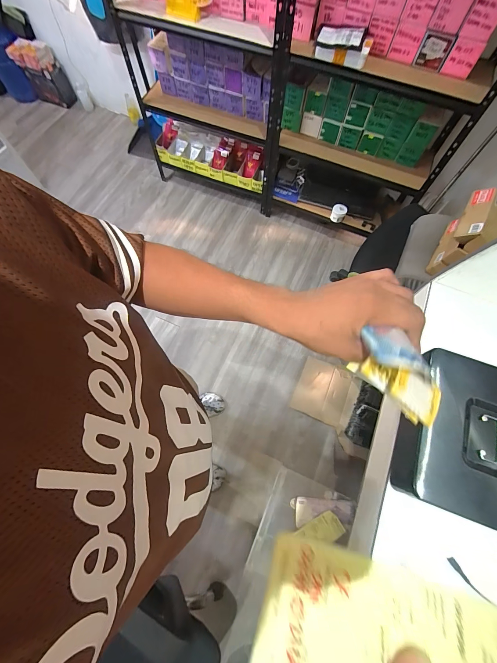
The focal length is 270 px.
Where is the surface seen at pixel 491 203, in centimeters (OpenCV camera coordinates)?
(80.3, -42.1, 90.4)

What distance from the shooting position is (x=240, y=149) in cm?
153.6

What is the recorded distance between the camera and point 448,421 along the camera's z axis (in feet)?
1.757

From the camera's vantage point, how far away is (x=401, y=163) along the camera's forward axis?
132.7 centimetres

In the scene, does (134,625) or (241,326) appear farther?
(241,326)

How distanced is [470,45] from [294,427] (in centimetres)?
159.0

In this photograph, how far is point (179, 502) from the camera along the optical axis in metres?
0.274

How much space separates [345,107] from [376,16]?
264 millimetres

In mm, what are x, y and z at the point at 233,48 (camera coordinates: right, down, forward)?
(-60, -1125, 1091)

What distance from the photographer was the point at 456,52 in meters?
0.963

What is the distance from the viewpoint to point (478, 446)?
519 millimetres

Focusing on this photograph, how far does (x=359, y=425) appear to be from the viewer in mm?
1235

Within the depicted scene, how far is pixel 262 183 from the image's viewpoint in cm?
154.3

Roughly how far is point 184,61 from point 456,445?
5.849 feet

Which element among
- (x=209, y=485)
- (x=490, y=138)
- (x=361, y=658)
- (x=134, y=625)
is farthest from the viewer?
(x=490, y=138)

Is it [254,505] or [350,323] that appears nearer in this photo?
[350,323]

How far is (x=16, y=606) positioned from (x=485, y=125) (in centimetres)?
180.2

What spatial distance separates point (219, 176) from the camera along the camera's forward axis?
5.212 ft

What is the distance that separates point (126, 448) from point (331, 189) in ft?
5.954

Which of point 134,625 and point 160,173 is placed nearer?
point 134,625

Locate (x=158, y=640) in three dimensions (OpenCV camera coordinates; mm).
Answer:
(-176, 605, 537)

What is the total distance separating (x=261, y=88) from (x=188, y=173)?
639 mm

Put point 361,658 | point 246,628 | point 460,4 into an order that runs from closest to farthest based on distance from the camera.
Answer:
point 361,658 → point 460,4 → point 246,628
